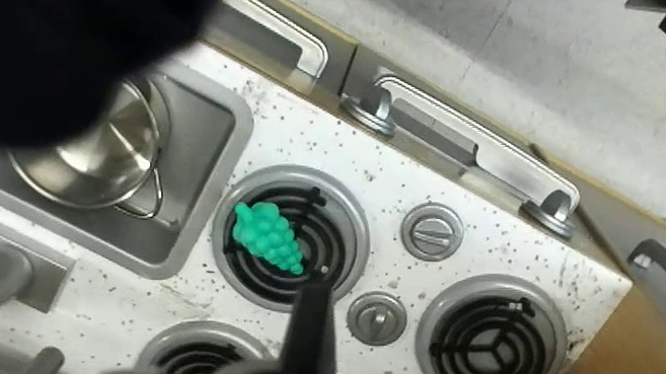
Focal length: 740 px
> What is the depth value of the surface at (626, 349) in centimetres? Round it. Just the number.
58
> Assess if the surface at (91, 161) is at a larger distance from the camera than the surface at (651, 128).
No
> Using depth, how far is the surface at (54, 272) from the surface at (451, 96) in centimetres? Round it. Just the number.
63
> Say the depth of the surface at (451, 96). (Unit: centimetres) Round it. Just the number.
109
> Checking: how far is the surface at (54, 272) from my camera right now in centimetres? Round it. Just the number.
67
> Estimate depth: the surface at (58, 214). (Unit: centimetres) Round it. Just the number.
67
